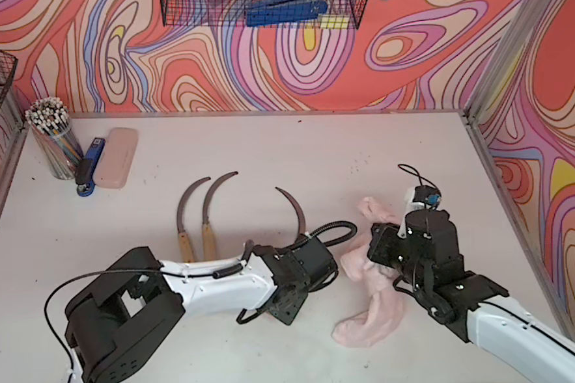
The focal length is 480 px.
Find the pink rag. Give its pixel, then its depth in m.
(383, 318), 0.823 m
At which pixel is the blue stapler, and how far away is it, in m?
(97, 145), 1.112 m
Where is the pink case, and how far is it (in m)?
(116, 158), 1.098 m
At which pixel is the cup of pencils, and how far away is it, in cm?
(49, 120), 96.6 cm
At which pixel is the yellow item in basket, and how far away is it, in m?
(339, 23), 0.863 m
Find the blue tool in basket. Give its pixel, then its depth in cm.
(293, 7), 92.4 cm
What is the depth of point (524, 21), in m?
1.035
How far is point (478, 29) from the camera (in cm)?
108.9
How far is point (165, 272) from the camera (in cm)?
52.3
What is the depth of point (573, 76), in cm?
89.6
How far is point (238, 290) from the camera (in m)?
0.584
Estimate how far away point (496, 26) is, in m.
1.082
